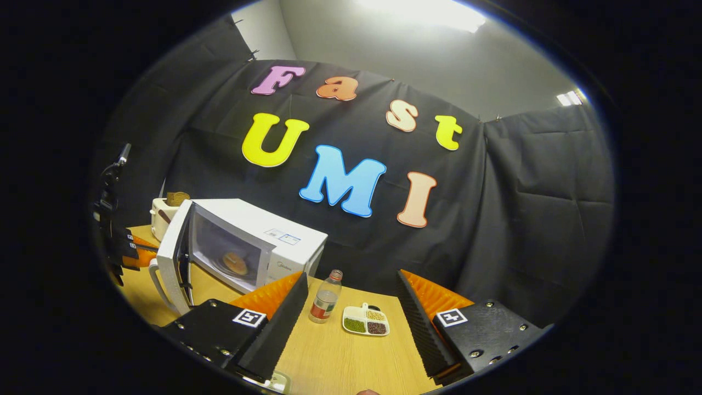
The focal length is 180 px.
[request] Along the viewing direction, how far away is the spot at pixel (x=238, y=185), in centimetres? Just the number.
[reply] 76.4
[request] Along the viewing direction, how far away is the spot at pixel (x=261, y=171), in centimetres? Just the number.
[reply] 78.1
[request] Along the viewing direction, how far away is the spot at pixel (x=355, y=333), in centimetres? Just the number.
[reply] 37.8
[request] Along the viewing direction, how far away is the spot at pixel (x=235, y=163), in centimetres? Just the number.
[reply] 75.5
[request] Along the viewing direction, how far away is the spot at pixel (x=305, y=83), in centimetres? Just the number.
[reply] 82.5
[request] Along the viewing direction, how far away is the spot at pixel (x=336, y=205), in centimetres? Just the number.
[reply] 80.4
